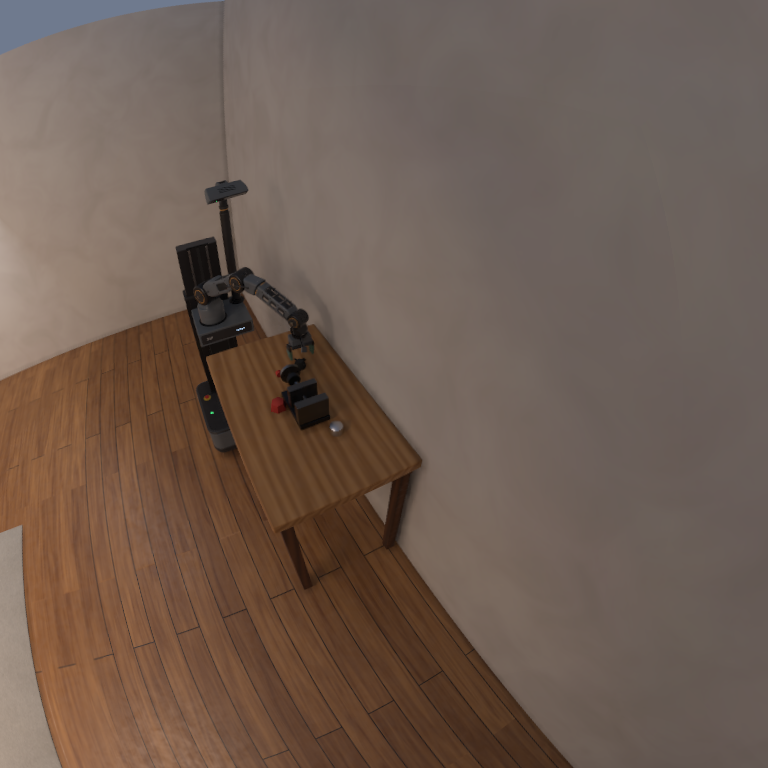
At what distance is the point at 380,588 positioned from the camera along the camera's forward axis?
1.786 metres

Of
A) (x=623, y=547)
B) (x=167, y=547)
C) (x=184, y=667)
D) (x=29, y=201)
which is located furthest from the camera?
(x=29, y=201)

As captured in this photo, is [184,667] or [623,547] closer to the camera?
[623,547]

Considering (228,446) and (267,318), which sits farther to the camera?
(267,318)

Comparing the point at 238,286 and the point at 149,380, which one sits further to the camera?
the point at 149,380

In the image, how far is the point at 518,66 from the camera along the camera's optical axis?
1.682 feet

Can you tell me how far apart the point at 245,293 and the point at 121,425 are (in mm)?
1874

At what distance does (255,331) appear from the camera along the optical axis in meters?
3.330

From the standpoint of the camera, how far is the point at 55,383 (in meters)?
2.634

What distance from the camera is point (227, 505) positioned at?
6.762 feet

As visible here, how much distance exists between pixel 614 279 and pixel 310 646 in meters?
1.906

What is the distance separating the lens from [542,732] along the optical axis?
1.183 meters

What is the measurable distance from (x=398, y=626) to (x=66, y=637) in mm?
1891

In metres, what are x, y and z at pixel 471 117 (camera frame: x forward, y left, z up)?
(0.667, -0.189, 0.575)

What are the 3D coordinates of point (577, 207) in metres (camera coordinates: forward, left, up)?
(0.560, -0.340, 0.310)

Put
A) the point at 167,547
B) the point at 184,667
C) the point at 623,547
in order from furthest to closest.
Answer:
the point at 167,547 > the point at 184,667 > the point at 623,547

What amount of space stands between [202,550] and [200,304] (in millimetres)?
1347

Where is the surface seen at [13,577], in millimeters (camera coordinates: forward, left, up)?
(1361, 2359, -1232)

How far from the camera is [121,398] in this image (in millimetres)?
2593

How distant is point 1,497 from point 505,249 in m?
3.483

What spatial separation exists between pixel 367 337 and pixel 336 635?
4.698 feet

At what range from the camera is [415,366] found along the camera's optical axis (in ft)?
4.039

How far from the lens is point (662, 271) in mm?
466
